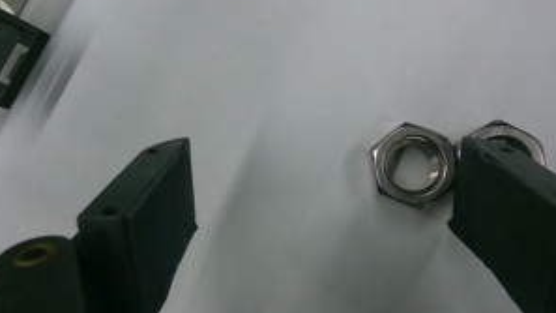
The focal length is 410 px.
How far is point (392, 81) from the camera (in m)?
0.122
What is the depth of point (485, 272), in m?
0.110
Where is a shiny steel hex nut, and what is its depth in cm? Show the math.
Location: (414, 137)
Edge pixels: (398, 201), (425, 129)
Apparent size = √((425 - 398)² + (201 - 129)²) = 77 px
True size ≈ 2.1 cm
Distance from the camera = focal length · true size / apparent size = 410 · 2.1 / 77 = 11.2 cm
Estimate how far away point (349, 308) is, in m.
0.113
